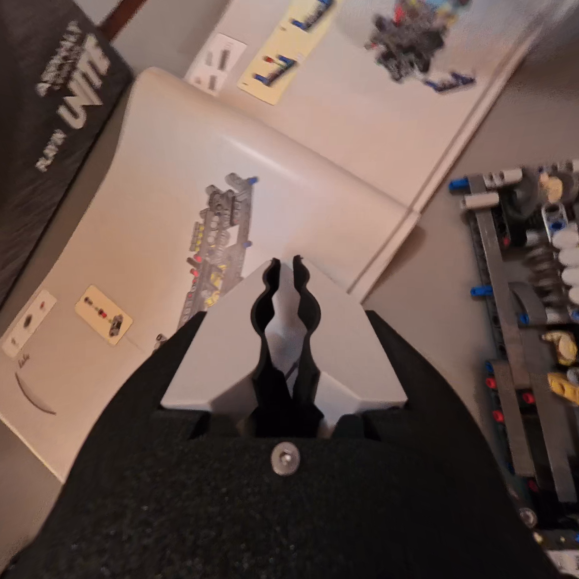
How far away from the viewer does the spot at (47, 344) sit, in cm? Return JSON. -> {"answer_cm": 17.5}
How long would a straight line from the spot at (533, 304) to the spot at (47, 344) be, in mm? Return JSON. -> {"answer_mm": 302}
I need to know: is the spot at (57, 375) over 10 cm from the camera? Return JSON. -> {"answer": true}
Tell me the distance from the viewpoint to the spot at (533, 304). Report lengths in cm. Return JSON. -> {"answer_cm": 12.1}
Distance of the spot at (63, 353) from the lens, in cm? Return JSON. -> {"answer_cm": 17.2}
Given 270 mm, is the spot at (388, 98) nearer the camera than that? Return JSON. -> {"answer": true}
